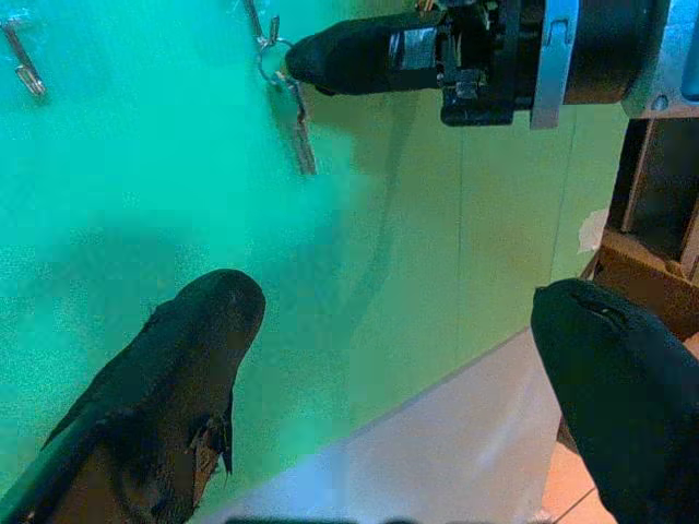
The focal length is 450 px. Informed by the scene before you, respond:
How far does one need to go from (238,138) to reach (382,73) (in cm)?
7.6

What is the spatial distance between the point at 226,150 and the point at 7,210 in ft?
0.298

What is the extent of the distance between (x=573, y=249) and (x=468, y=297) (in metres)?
0.143

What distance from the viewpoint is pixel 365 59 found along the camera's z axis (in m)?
0.177

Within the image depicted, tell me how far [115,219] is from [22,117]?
5.1 cm

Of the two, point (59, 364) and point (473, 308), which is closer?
point (59, 364)

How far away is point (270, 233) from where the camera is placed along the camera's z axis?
0.801ft

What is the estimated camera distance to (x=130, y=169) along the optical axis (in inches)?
7.60

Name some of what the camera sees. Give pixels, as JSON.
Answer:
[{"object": "thin wire ring", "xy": [272, 61]}]

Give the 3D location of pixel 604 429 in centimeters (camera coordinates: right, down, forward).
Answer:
(4.1, 2.8, 7.3)

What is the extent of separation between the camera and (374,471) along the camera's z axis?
418 millimetres

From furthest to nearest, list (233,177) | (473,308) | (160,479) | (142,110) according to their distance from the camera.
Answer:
(473,308), (233,177), (142,110), (160,479)

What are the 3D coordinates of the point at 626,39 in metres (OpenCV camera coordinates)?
(0.088, -0.071, 0.143)

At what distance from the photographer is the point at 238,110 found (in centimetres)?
20.6

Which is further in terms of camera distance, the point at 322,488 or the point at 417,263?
the point at 322,488

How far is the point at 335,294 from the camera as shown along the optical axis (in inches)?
11.46

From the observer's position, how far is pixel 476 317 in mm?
392

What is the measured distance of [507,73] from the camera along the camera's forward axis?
0.506 ft
